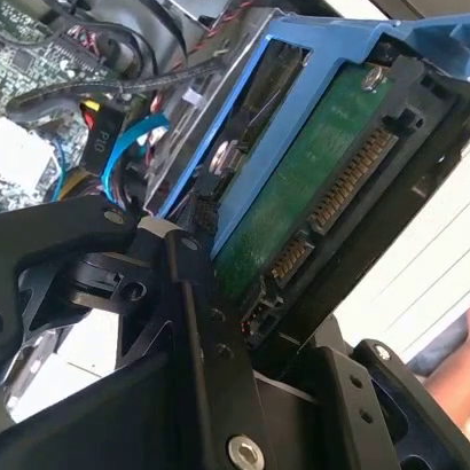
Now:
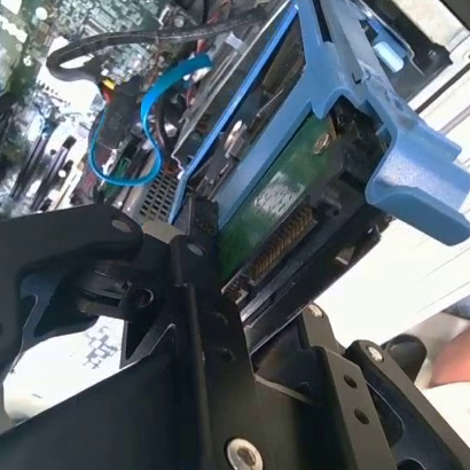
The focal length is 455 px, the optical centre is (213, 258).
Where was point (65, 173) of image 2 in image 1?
hidden
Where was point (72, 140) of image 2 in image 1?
hidden
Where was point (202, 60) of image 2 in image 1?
[158, 120]
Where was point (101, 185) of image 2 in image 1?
hidden
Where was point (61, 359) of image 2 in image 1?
out of view
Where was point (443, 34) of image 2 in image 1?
hidden
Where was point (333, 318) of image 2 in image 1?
hidden
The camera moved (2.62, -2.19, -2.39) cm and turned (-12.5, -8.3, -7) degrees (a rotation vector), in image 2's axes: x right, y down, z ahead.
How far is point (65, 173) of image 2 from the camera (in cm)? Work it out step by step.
Match in image 1: hidden, so can't triangulate
Depth ≈ 41.6 cm
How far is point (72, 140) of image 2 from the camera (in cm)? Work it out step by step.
Match in image 1: hidden, so can't triangulate
Depth ≈ 39.9 cm
